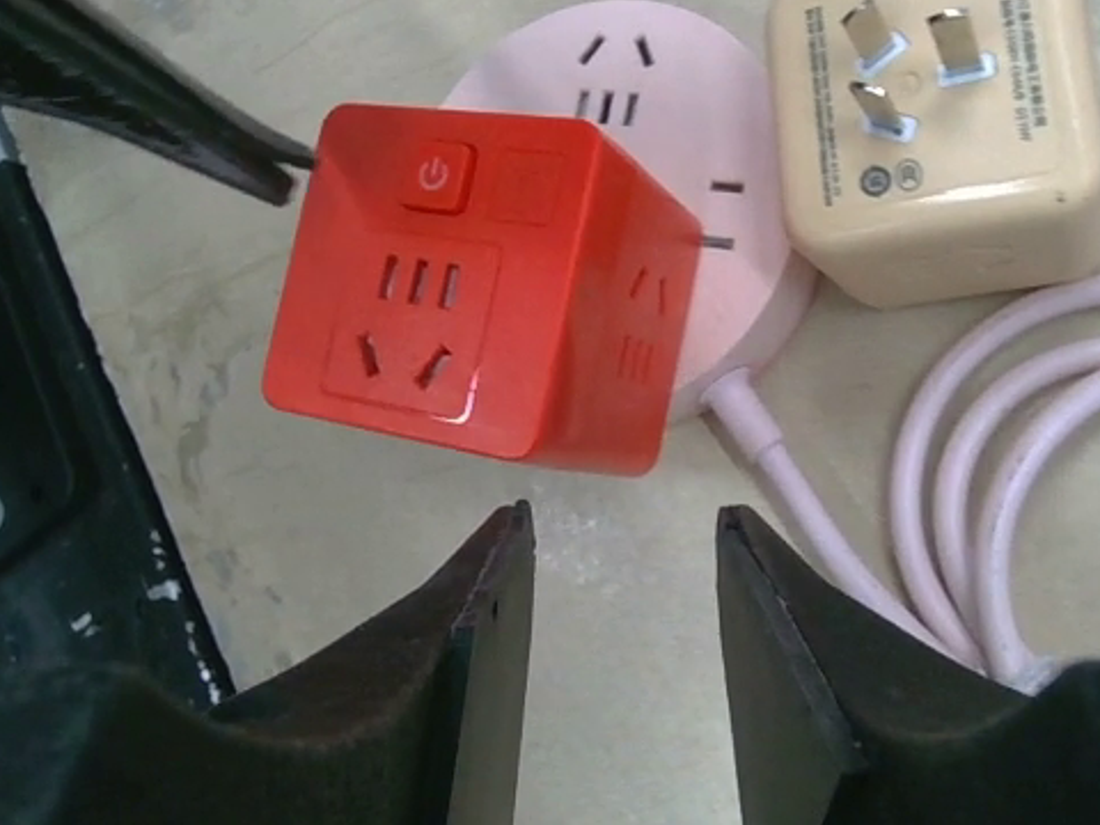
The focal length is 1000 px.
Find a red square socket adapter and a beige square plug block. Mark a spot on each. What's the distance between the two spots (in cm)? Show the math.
Red square socket adapter: at (489, 283), depth ≈ 17.0 cm
Beige square plug block: at (940, 131), depth ≈ 17.4 cm
Difference across the image ≈ 8.3 cm
Depth difference = 17.4 - 17.0 = 0.4 cm
Total distance = √(difference across the image² + depth difference²) = √(8.3² + 0.4²) = 8.3 cm
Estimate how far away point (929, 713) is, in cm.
7.1
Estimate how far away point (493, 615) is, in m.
0.100
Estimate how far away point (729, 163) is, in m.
0.220
